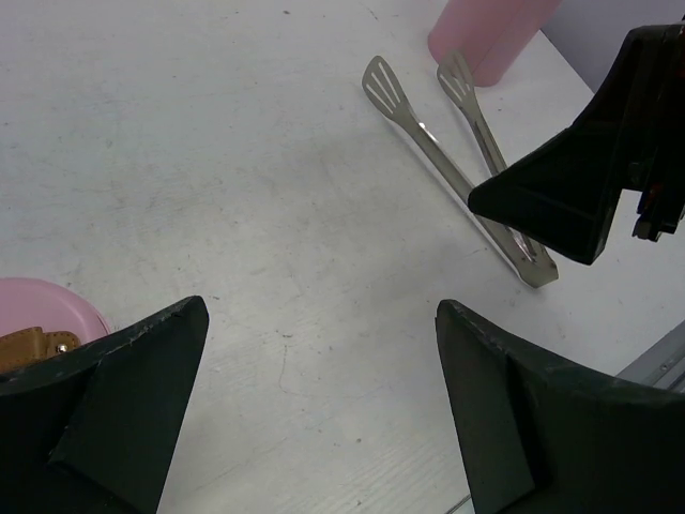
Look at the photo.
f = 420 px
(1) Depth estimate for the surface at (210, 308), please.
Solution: Approx. 29.6 cm
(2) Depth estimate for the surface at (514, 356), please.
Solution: Approx. 9.1 cm
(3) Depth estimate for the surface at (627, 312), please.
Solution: Approx. 41.7 cm
